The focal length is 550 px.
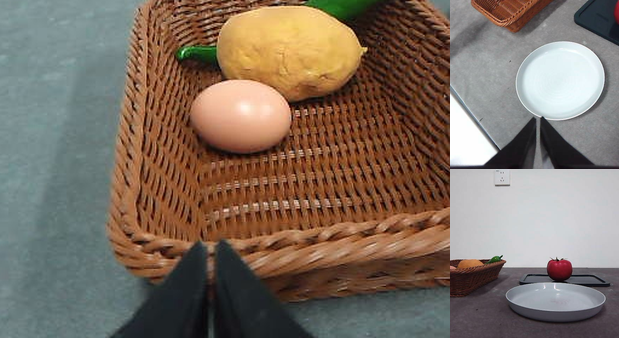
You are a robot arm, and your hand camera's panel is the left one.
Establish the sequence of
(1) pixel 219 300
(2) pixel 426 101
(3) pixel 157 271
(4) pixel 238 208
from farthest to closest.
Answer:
(2) pixel 426 101 → (4) pixel 238 208 → (3) pixel 157 271 → (1) pixel 219 300

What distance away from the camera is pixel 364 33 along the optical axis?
0.409 metres

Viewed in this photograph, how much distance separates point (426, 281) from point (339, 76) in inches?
5.56

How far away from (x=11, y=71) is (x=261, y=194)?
0.295m

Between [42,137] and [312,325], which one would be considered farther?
[42,137]

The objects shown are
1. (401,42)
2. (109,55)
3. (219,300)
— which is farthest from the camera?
(109,55)

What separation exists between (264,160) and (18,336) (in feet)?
0.518

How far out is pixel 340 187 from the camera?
0.300 meters

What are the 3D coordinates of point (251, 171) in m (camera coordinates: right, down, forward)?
(0.015, 0.001, 0.318)

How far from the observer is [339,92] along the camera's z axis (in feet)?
1.225

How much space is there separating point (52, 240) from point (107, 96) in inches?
6.13

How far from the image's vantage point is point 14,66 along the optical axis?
49.3 cm

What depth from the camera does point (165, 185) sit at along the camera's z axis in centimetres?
27.4

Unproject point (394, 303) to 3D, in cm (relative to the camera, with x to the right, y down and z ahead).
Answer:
(7.5, 5.9, 25.2)

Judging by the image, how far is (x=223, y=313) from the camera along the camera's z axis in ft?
0.342

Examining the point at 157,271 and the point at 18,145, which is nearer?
the point at 157,271

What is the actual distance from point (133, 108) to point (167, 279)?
19.7 centimetres

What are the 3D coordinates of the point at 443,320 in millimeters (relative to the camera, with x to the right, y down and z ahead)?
(92, 64, 243)

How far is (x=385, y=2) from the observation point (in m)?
0.385

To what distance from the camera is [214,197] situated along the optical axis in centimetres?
30.4

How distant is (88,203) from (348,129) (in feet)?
0.538

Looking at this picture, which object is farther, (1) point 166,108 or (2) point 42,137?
(2) point 42,137

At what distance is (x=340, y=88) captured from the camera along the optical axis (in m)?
0.356
